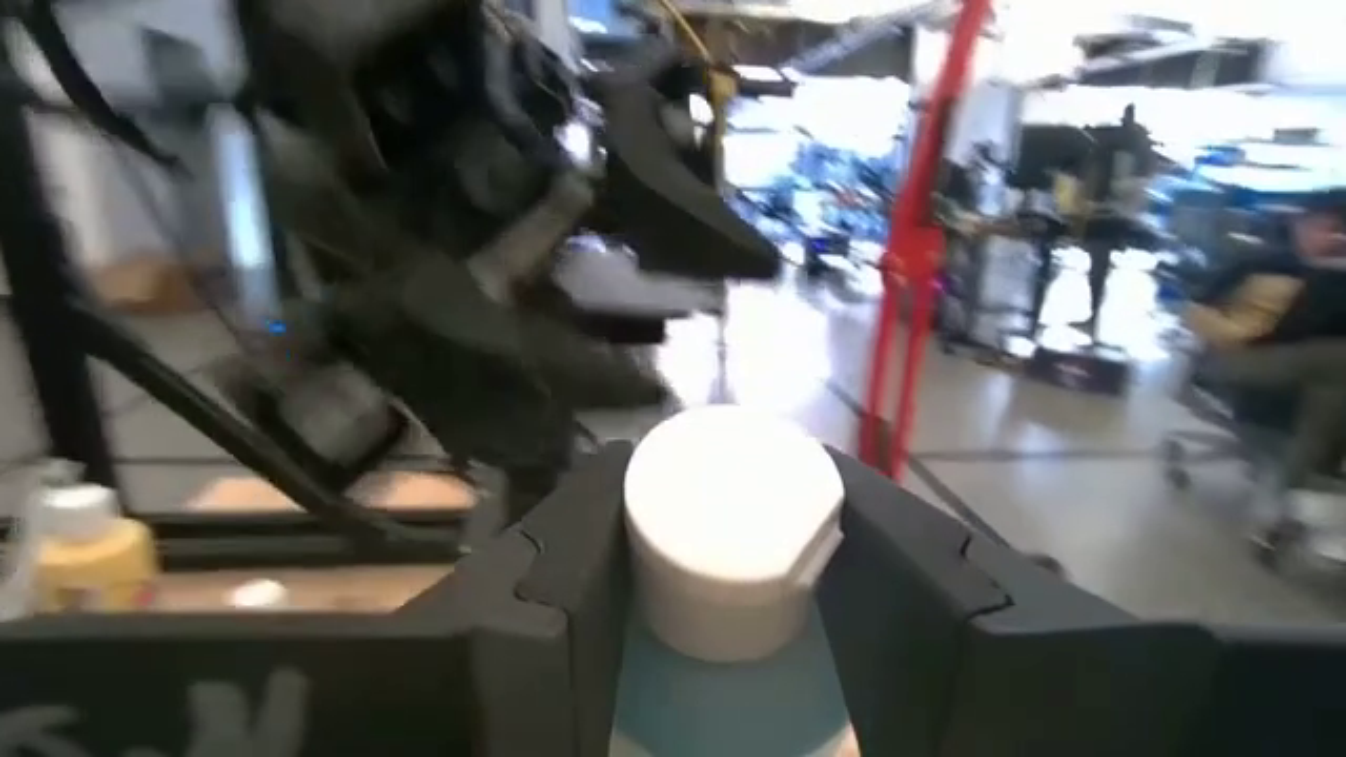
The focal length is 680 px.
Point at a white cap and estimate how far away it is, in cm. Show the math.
Location: (76, 516)
Edge pixels: (78, 484), (78, 541)
Size in pixels = 541 − 484 = 57 px
True size ≈ 3.1 cm
Distance = focal length × true size ÷ size in pixels = 680 × 3.1 ÷ 57 = 37.0 cm
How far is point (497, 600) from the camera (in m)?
0.061
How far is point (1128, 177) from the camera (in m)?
3.850
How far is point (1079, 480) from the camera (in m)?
2.843
